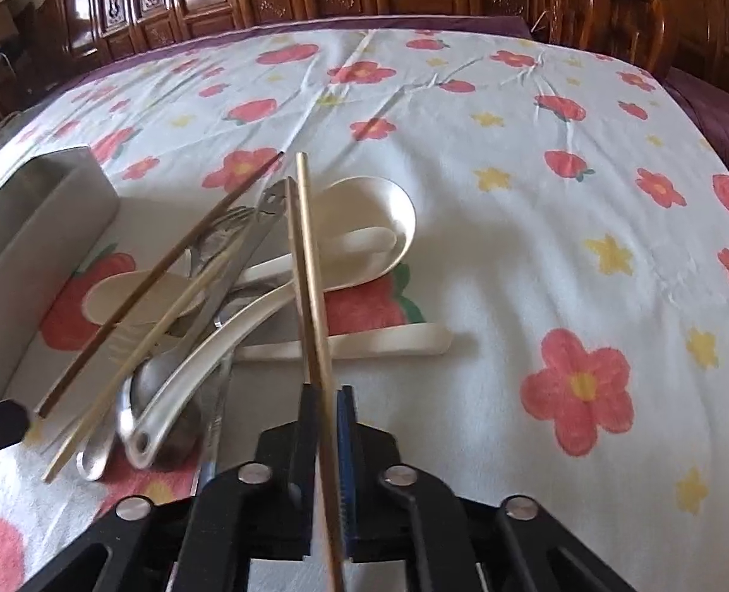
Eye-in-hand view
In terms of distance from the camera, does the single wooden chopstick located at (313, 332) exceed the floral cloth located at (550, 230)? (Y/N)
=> N
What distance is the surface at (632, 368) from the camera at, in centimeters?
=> 14.4cm
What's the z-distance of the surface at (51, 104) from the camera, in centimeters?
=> 55.4cm
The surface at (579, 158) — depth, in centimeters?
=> 23.6cm
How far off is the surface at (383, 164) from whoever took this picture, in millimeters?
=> 240mm
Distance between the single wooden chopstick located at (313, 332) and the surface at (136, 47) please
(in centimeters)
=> 161.2cm
